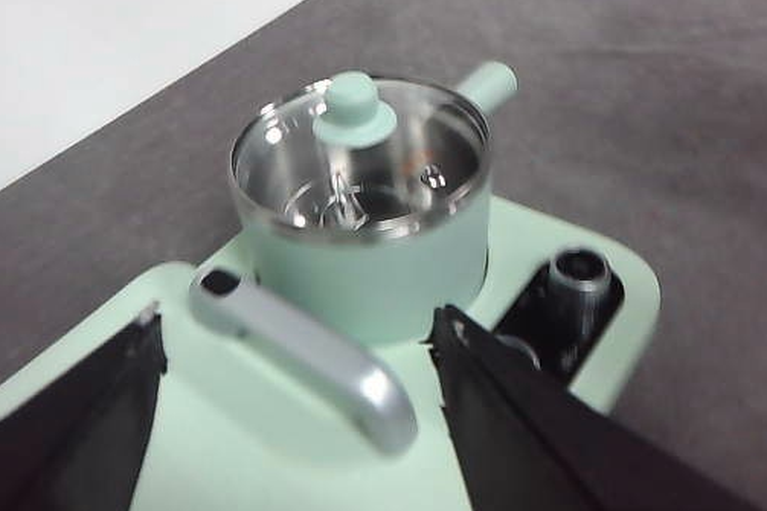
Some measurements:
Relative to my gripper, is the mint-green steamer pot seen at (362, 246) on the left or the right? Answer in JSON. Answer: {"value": "right"}
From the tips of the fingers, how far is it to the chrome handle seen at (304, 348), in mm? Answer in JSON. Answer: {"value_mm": 214}
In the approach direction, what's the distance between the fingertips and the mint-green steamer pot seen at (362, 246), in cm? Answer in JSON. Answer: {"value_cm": 21.4}
